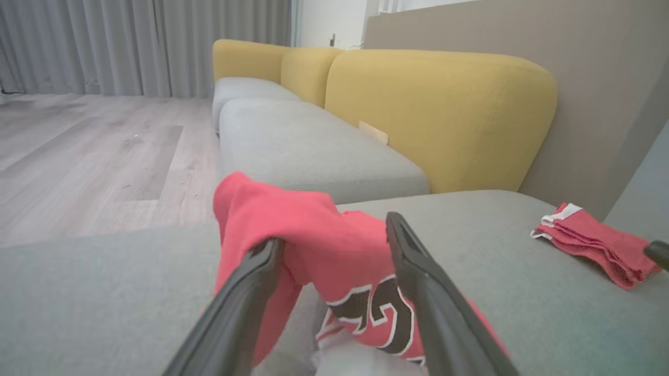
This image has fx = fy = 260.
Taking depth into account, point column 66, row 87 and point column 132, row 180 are 2.7 meters apart.
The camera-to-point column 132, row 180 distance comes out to 1.2 meters.
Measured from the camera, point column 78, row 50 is 2.5 meters away.
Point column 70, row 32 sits 2.4 meters from the camera.
